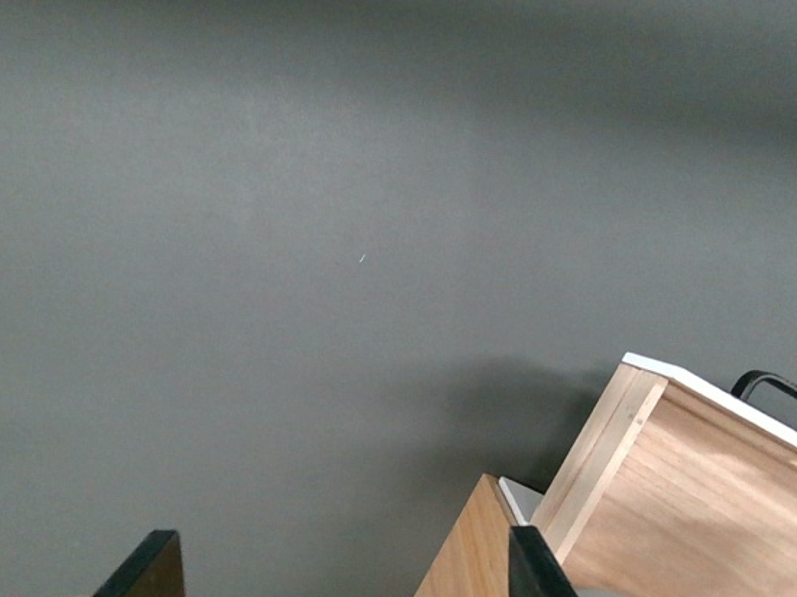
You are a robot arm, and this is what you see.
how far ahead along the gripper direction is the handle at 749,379 10.3 in.
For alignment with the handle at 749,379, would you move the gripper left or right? My answer: right.
